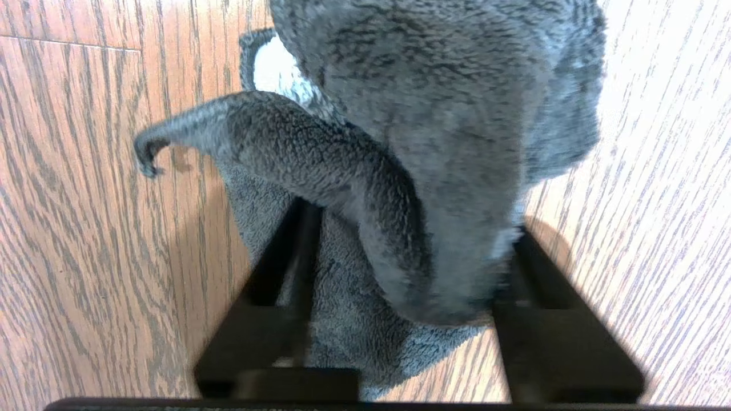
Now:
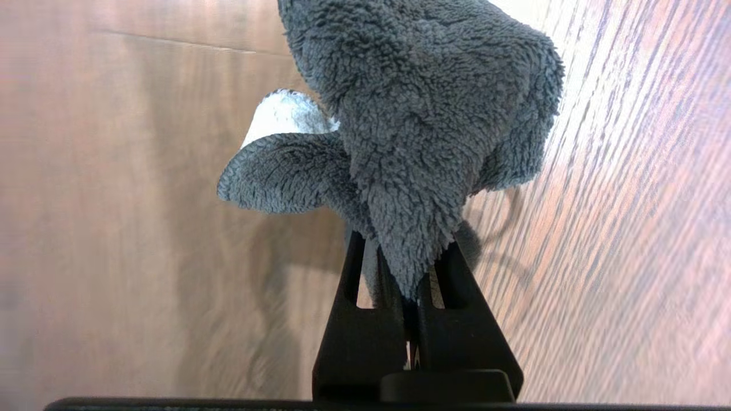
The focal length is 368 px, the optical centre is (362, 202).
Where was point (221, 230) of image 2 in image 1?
[65, 313]
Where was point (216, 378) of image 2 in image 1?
out of view
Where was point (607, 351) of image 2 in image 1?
out of view
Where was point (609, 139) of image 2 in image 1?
[626, 157]
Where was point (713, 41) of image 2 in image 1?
out of view
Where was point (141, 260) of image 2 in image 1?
out of view
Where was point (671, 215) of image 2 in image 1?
[712, 258]
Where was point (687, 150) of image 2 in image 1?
out of view
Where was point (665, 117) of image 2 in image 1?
[709, 121]
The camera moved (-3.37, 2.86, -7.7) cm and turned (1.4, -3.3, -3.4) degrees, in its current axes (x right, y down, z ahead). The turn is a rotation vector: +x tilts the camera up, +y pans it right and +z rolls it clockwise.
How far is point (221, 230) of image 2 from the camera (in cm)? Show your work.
Same point in image 1: (65, 313)
Lens distortion: small
Without the rotation = (65, 313) rotated by (-1.4, 3.3, 3.4) degrees = (91, 301)
Disparity in x = 91 - 221 = -130 px
Pixels from centre = 91 - 362 = -271 px
Depth = (focal length * move right - pixels from centre * move ahead) / disparity = (368 * (-3.37) - (-271) * (-7.7)) / (-130) = (-1240.16 - 2086.7) / (-130) = -3326.86 / (-130) = 25.6 cm
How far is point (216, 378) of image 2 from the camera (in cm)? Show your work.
Same point in image 1: out of view, so can't triangulate
Estimated depth: about 30.6 cm
